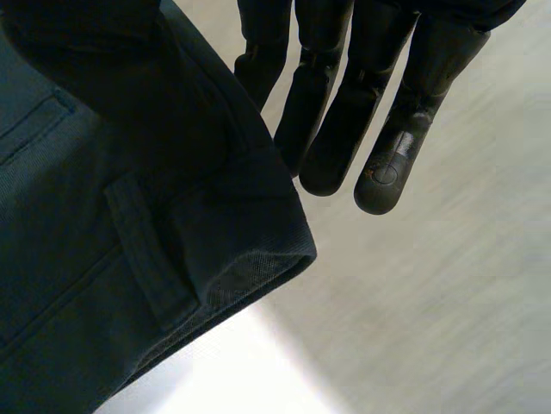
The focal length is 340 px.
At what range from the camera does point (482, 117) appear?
20.66 inches

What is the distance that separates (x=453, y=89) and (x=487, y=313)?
1.177 ft

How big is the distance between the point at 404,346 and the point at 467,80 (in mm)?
443

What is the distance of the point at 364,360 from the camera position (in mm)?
586

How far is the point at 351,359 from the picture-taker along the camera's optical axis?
1.941 ft

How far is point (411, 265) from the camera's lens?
22.07 inches

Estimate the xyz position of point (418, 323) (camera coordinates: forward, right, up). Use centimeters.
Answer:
(56.0, 24.3, -19.8)

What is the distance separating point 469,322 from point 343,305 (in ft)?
0.656

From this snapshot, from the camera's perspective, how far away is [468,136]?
531mm

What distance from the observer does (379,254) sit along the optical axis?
575mm

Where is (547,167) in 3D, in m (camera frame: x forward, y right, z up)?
(0.502, 0.410, 0.054)

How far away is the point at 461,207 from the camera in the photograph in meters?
0.537

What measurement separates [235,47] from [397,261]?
1.595ft

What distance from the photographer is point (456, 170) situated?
1.764 ft

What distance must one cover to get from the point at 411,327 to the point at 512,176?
0.286 meters

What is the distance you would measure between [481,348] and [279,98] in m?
0.535

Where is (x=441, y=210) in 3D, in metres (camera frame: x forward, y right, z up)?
(0.546, 0.273, -0.009)

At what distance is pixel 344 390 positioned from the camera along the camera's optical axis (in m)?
0.596
